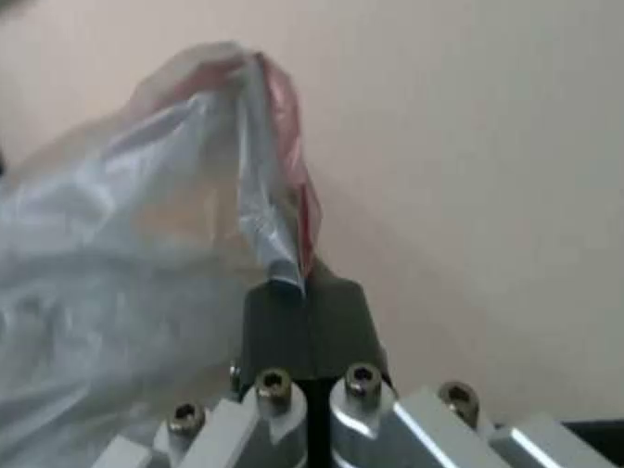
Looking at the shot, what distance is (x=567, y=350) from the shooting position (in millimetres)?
629

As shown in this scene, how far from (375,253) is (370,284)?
0.038m

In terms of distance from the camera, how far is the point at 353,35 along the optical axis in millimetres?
541

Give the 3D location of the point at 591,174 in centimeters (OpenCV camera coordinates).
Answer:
(31.4, -5.1, 54.8)

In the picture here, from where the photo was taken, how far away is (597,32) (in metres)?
0.499

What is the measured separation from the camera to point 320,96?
57.3 centimetres

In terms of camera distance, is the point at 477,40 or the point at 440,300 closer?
the point at 477,40

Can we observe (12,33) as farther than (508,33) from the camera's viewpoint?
Yes

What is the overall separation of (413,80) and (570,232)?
0.233 metres

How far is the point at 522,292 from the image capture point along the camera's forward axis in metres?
0.612

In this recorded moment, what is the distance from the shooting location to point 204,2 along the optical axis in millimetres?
561

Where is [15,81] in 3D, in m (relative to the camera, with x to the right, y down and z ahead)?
(-0.462, -0.179, 0.652)

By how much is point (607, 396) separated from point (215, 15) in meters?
0.635

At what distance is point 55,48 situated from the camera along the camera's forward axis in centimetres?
62.1

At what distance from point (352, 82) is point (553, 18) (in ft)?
0.702

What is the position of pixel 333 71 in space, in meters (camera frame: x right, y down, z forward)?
(0.023, -0.149, 0.560)

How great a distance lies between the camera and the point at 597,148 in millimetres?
538

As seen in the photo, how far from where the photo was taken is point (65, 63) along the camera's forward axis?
2.054 feet

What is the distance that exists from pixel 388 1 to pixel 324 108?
0.120 meters

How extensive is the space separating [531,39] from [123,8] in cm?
49.9

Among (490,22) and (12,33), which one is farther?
(12,33)
